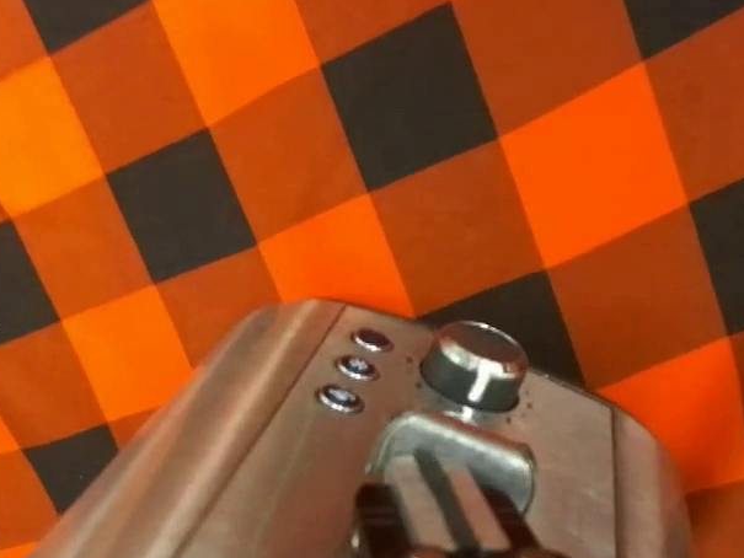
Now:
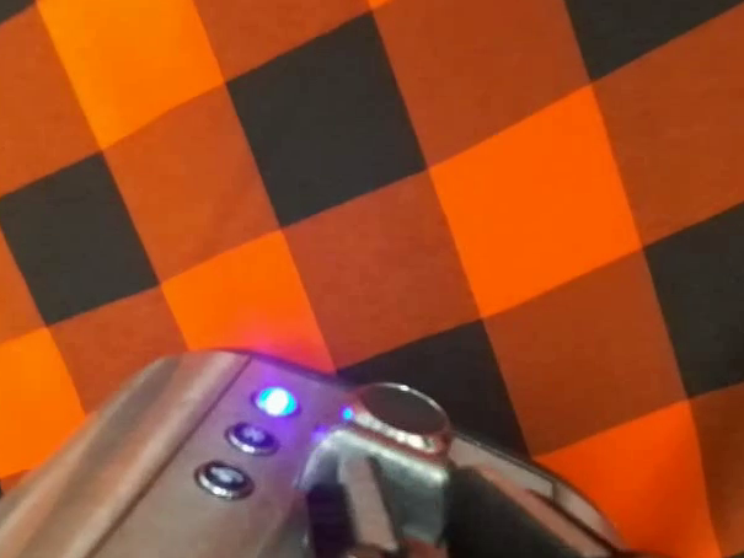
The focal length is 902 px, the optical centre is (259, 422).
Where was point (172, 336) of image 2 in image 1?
[268, 289]
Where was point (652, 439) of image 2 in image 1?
[697, 371]
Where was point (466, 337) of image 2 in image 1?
[532, 285]
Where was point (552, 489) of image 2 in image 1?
[611, 417]
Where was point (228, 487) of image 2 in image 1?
[344, 404]
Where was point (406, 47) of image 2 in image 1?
[481, 32]
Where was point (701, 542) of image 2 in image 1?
[740, 461]
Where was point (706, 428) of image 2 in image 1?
out of view
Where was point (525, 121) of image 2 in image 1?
[586, 94]
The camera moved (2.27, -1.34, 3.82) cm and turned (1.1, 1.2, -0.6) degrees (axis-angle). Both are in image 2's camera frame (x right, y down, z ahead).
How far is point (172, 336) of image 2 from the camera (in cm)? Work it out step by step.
Same point in image 1: (268, 289)
Lens distortion: small
Without the rotation = (268, 289) rotated by (-1.1, -1.2, 0.6) degrees = (250, 307)
Shift in x = 250 - 172 = 78 px
Pixels from centre = 250 - 259 = -9 px
Depth = (focal length * move right - pixels from centre * move ahead) / shift = (902 * 2.27 - (-9) * 3.82) / 78 = (2047.54 - (-34.38)) / 78 = 2081.92 / 78 = 26.7 cm
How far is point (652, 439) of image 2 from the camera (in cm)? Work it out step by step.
Same point in image 1: (697, 371)
Lens distortion: small
Without the rotation = (697, 371) rotated by (-1.1, -1.2, 0.6) degrees = (674, 393)
Shift in y = 393 - 439 = -46 px
Pixels from centre = 393 - 422 = -29 px
Depth = (focal length * move down - pixels from centre * move ahead) / shift = (902 * (-1.34) - (-29) * 3.82) / (-46) = (-1208.68 - (-110.78)) / (-46) = -1097.9 / (-46) = 23.9 cm
